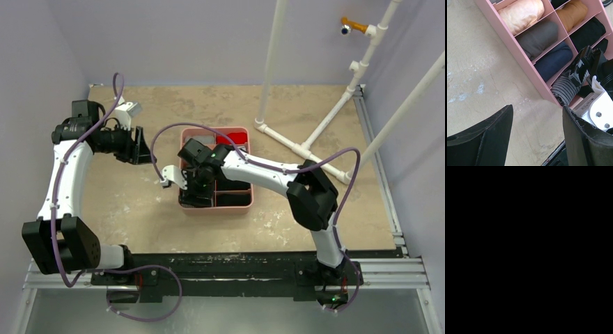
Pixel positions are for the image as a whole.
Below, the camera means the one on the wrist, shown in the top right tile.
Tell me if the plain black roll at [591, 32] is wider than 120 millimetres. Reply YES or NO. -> NO
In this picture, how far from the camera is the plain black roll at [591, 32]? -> 35.5 centimetres
